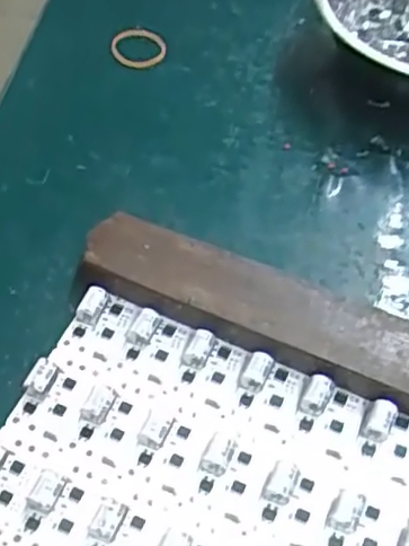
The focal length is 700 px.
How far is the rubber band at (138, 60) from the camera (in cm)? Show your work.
Edges: (109, 48), (167, 48)
Real size ≈ 3.2 cm
Apparent size = 167 - 109 = 58 px
Distance from the camera = focal length × real size / apparent size = 700 × 3.2 / 58 = 38.6 cm
